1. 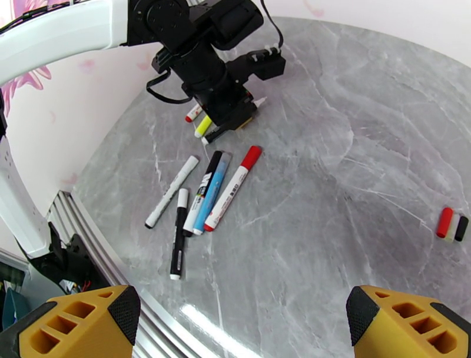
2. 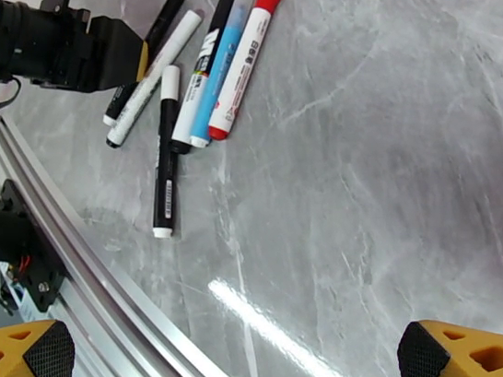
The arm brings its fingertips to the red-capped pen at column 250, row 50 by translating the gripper 1.1 cm to the right, 2.4 cm up and 23.3 cm forward.
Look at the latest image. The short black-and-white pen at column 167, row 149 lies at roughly 30.7 cm from the camera.
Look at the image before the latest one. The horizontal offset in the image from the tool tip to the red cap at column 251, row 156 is 1.3 cm to the right.
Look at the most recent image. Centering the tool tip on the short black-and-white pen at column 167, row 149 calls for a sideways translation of 5.4 cm to the left.
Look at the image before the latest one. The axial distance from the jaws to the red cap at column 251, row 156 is 29.2 cm.
